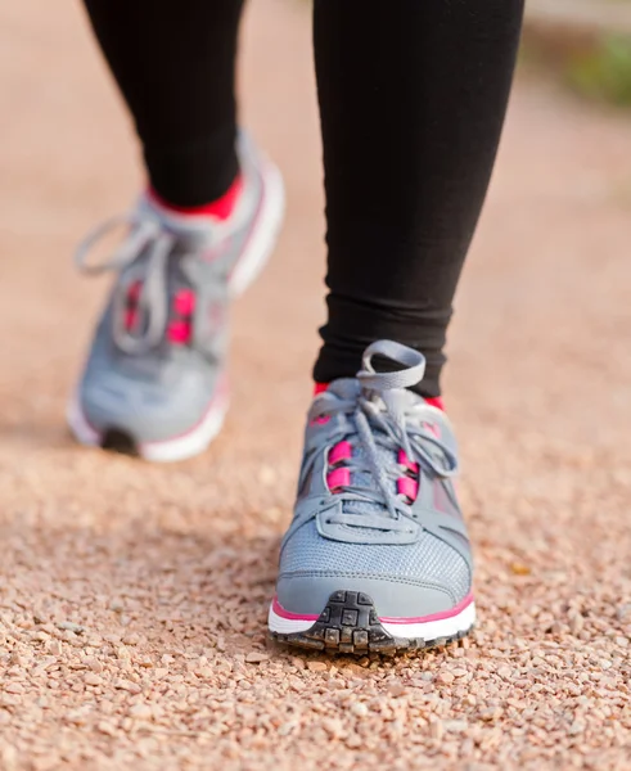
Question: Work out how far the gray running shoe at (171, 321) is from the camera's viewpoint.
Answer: 110.6 cm

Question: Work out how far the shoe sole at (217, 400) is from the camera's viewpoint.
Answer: 114.0 cm

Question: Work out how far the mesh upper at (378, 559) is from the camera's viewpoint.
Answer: 79.6 cm

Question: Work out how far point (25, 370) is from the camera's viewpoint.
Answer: 132.1 cm

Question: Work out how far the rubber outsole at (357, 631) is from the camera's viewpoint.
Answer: 77.2 cm

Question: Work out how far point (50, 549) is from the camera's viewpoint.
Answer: 92.9 cm

